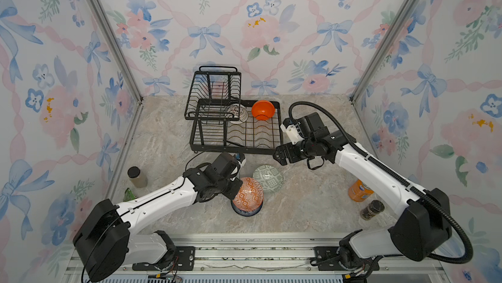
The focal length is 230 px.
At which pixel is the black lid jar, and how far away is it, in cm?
(134, 174), 84.4 cm
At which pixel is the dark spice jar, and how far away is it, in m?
(370, 211), 0.786 m
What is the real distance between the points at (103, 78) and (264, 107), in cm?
71.2
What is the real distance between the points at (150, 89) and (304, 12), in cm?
84.5
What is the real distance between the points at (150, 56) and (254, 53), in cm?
49.6
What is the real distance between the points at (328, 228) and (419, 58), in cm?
71.0
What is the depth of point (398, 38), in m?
0.954
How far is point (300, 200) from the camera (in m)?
0.885
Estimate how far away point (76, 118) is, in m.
0.768
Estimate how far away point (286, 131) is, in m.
0.773
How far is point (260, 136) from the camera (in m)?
1.072
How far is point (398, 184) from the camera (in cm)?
46.3
